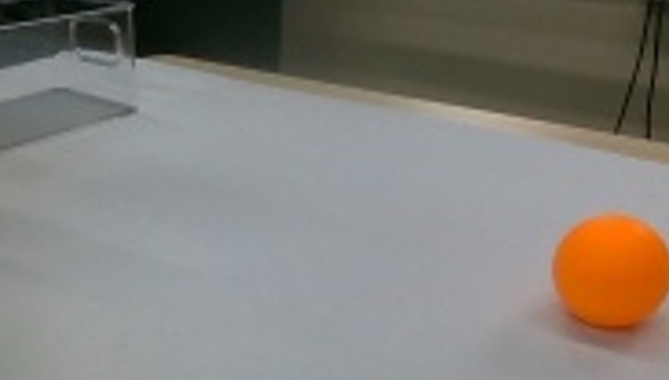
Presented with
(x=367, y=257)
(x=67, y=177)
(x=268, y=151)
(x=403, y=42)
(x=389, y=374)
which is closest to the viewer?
(x=389, y=374)

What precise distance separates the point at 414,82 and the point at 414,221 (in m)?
1.502

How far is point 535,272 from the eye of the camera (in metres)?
0.333

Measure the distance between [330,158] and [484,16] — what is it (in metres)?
1.342

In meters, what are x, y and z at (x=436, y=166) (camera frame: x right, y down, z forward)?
(0.055, -0.012, 0.446)

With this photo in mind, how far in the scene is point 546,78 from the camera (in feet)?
5.506

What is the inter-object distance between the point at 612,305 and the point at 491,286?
0.052m

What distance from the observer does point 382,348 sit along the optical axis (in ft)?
0.911

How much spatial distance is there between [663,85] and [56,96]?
1.329 m

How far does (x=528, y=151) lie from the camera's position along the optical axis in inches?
18.39

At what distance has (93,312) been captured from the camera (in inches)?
11.65

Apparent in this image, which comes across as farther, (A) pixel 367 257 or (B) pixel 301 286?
(A) pixel 367 257

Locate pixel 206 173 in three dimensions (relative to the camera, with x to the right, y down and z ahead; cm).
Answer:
(-7.1, -0.9, 43.3)

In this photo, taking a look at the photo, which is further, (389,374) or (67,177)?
(67,177)

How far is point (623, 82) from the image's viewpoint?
62.78 inches

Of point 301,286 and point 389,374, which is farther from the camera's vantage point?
point 301,286

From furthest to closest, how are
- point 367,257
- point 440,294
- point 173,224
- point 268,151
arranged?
point 268,151 > point 173,224 > point 367,257 > point 440,294

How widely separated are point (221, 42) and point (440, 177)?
83.1 centimetres

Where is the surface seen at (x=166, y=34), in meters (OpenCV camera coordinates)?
(-0.237, -0.217, 1.114)

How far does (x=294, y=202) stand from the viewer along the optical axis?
15.58 inches

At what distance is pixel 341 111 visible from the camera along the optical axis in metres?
0.535

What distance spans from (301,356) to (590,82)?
1474mm

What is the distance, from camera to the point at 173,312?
297 millimetres
